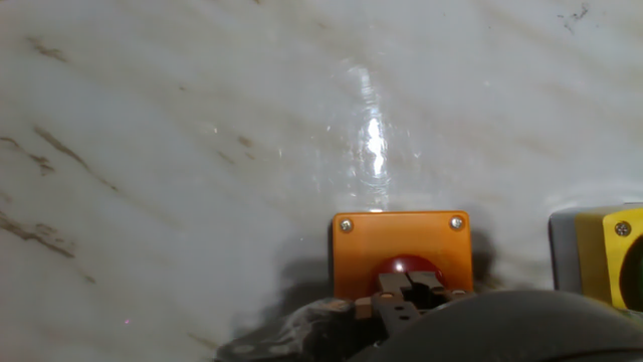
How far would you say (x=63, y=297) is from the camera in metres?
0.304

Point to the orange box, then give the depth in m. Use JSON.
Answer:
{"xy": [403, 244], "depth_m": 0.239}

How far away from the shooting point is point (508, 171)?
1.001 feet

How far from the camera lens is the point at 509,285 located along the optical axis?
0.989 feet

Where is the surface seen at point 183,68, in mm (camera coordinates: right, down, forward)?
(-99, -79, 311)

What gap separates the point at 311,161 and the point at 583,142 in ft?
0.597

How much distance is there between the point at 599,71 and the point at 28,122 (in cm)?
38.8

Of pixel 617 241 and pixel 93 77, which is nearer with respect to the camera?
pixel 617 241

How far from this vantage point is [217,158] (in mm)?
308

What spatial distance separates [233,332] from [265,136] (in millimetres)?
132

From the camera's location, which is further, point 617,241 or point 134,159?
point 134,159

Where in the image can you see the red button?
(406, 267)

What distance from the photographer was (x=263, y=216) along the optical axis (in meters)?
0.305

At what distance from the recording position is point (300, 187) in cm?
30.6

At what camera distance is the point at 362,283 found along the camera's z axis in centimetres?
23.7

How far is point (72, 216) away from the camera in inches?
12.10

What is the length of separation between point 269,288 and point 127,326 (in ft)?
0.320

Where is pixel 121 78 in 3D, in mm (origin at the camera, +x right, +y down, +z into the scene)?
(-141, -72, 312)

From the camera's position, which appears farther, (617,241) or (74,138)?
(74,138)
